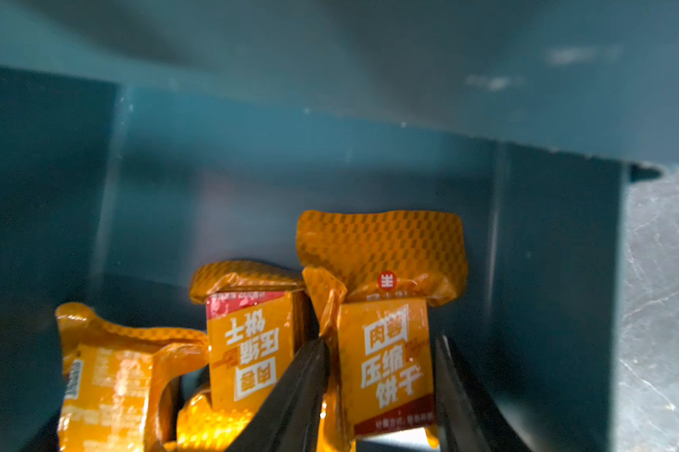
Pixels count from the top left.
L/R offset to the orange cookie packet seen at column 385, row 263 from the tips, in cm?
0.3 cm to the right

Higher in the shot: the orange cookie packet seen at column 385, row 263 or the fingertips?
the orange cookie packet seen at column 385, row 263

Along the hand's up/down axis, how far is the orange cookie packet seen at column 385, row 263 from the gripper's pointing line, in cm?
2.6 cm up

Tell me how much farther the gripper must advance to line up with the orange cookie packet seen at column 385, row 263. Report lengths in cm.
1.9 cm

